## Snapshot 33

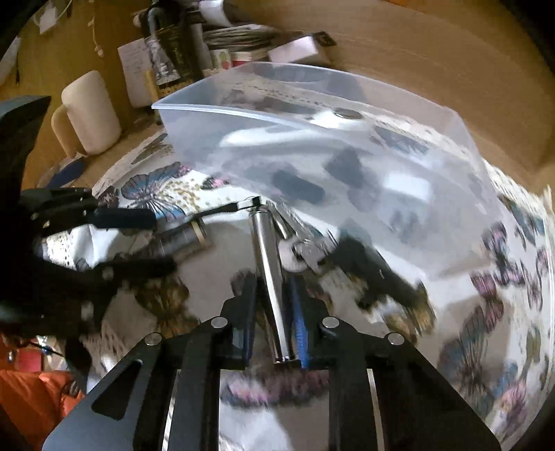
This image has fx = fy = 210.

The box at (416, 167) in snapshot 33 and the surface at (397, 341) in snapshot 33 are 74 mm apart.
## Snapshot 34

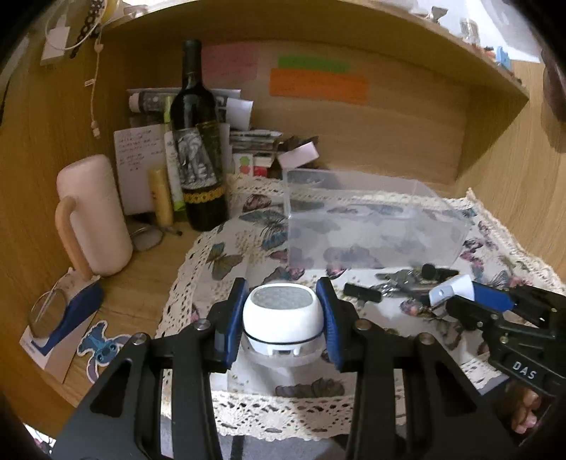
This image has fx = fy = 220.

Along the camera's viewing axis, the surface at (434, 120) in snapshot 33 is 159 mm out.
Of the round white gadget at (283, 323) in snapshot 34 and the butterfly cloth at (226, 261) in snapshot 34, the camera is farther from the butterfly cloth.
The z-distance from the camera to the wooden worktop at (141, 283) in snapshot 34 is 222 mm.
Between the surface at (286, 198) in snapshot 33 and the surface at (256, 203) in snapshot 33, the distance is 22 mm.
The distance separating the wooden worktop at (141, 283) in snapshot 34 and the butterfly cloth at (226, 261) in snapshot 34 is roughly 115 mm.
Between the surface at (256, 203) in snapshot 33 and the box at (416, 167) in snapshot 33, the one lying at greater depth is the surface at (256, 203) in snapshot 33.
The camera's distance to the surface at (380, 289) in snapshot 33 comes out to 116 mm.
